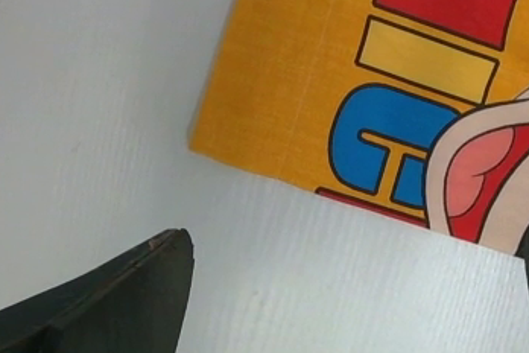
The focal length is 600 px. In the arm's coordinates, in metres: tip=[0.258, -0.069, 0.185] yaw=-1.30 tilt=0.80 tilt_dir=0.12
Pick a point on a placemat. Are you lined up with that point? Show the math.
Placemat: at (408, 73)
Going straight down, the gripper lands at: (314, 177)
Error right in the image: about 0.050 m
Error up in the image: about 0.054 m
Image right, in the arm's axes = (cos(yaw), sin(yaw)) = (cos(-1.30), sin(-1.30)) = (0.267, -0.964)
Image up, in the arm's axes = (-sin(yaw), cos(yaw)) = (0.964, 0.267)
Move = error right * image right + error up * image up = 0.050 * (0.267, -0.964) + 0.054 * (0.964, 0.267) = (0.065, -0.034) m
New position = tip + move = (0.258, -0.069) + (0.065, -0.034) = (0.323, -0.103) m
Distance to move = sqrt(0.065^2 + (-0.034)^2) = 0.073 m
Lined up (within 0.02 m)? 0.073 >= 0.02, so no
